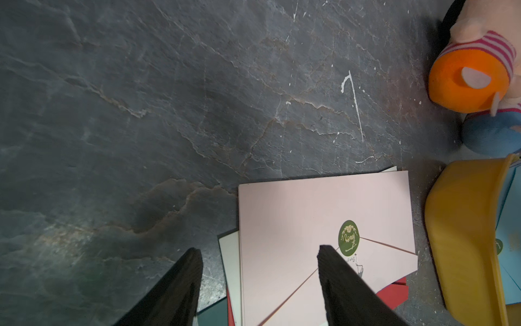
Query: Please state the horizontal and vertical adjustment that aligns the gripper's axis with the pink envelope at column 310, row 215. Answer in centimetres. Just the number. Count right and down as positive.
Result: [4.4, 2.6]
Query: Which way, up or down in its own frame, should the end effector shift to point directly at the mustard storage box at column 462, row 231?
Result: down
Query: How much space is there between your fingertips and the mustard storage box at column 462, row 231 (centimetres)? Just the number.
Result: 26.9
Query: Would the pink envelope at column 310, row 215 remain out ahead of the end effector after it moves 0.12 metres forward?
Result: no
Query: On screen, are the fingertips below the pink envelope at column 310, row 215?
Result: yes
